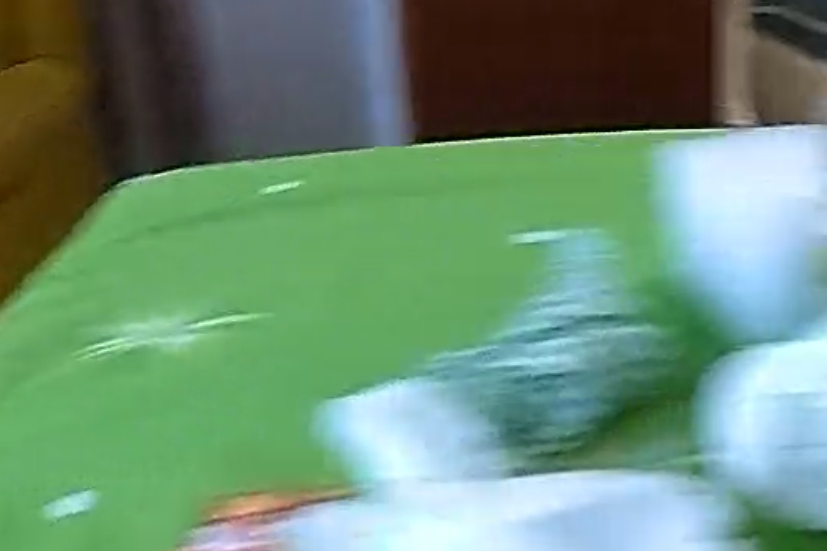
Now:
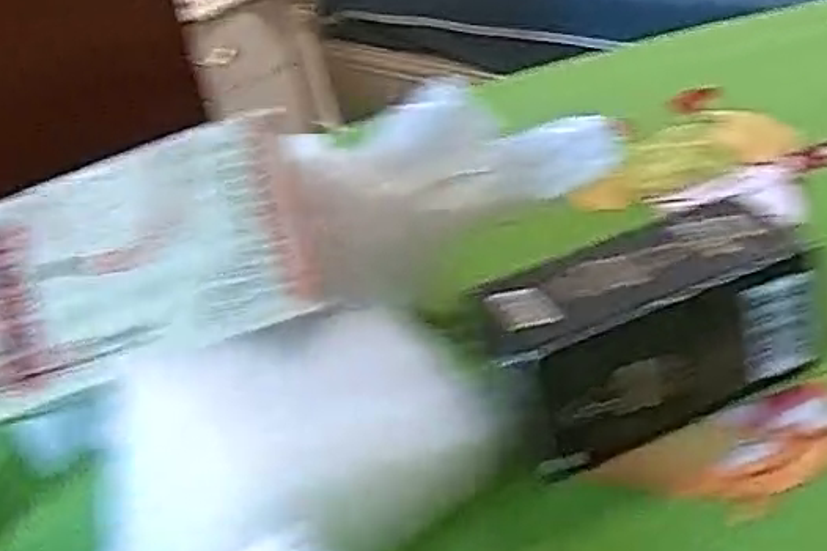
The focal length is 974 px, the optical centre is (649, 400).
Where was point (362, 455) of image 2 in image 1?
out of view
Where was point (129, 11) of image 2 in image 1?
out of view
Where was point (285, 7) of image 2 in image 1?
out of view
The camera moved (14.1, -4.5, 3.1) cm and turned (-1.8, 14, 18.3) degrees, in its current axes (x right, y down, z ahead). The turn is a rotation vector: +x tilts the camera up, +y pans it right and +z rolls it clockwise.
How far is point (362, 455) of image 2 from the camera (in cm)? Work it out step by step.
Match in image 1: out of view, so can't triangulate
Depth by eye: about 20.0 cm
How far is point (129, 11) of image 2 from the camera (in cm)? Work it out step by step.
Match in image 1: out of view, so can't triangulate
Depth by eye: about 64.3 cm
